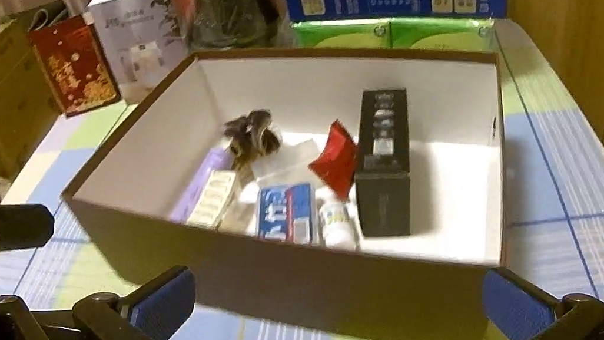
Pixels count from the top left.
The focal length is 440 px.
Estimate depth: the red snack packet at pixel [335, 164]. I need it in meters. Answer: 0.415 meters
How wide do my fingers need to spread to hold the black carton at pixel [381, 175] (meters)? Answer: 0.042 meters
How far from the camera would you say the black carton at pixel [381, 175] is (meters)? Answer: 0.344 meters
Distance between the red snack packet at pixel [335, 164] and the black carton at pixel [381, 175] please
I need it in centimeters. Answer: 8.0 centimeters
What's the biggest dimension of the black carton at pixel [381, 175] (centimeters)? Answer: 14.2 centimeters
